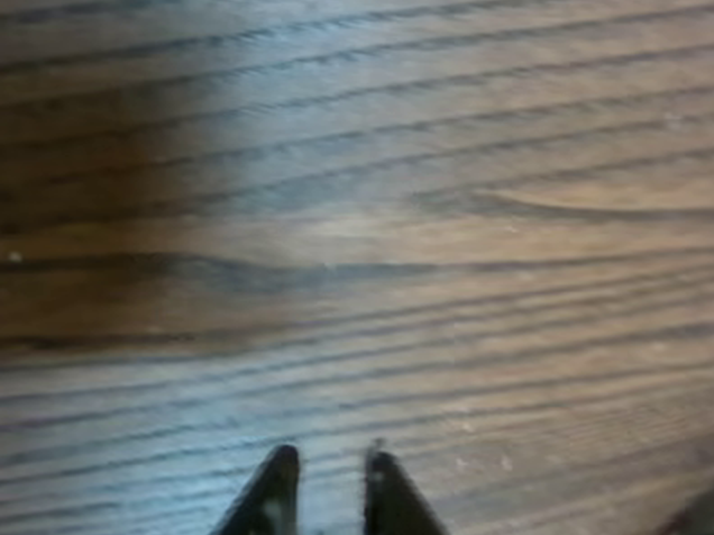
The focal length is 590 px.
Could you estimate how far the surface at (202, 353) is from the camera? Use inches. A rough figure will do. approx. 4in
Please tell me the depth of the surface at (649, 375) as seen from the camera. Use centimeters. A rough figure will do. approx. 15cm
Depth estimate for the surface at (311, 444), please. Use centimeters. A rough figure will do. approx. 12cm
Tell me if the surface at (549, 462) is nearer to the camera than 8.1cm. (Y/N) N
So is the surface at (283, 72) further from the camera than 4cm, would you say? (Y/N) Y
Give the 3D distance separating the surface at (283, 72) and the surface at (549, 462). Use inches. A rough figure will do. approx. 4in
